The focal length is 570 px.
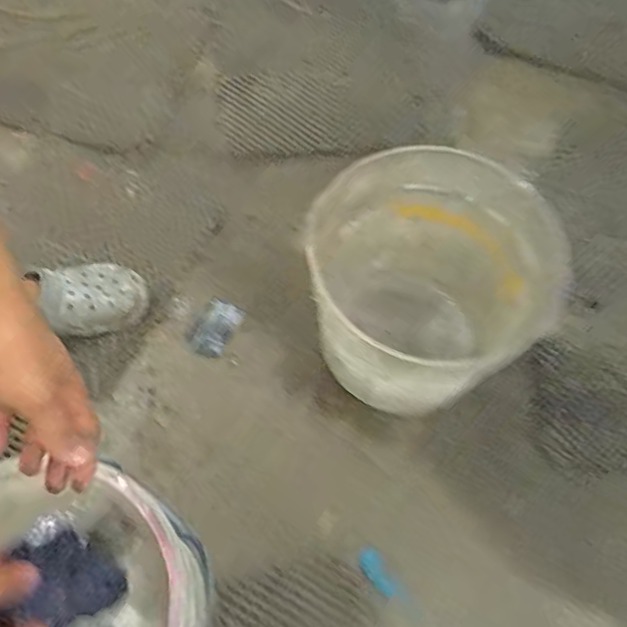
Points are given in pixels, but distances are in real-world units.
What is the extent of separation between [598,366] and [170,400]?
0.718m

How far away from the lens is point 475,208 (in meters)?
0.822

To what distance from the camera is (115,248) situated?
1.024 metres

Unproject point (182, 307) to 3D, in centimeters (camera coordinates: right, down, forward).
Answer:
(-22.7, -1.0, 98.7)

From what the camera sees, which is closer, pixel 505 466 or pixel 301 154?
pixel 505 466

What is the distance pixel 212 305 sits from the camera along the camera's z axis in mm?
988

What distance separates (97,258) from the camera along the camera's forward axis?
101.5cm

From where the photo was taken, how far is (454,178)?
812 millimetres

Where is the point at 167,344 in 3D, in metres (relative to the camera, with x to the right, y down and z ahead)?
(-0.247, 0.052, 0.965)

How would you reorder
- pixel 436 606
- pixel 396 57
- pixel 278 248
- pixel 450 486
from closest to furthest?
pixel 436 606 < pixel 450 486 < pixel 278 248 < pixel 396 57

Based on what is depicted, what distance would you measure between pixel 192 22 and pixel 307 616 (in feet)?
3.983

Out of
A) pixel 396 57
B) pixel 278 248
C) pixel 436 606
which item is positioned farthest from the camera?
pixel 396 57

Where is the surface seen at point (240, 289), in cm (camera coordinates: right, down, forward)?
(-12.8, -4.2, 100.1)

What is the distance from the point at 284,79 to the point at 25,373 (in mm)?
985

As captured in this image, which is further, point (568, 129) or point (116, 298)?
point (568, 129)

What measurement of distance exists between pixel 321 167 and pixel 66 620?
34.62 inches

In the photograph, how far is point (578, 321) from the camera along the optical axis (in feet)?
3.196

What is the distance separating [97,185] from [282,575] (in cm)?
76.7

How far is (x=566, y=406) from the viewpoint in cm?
93.5

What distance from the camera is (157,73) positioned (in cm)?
121.9

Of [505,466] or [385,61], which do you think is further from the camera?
[385,61]

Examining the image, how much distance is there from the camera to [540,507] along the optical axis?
2.833 feet

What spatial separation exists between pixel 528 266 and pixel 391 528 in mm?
435
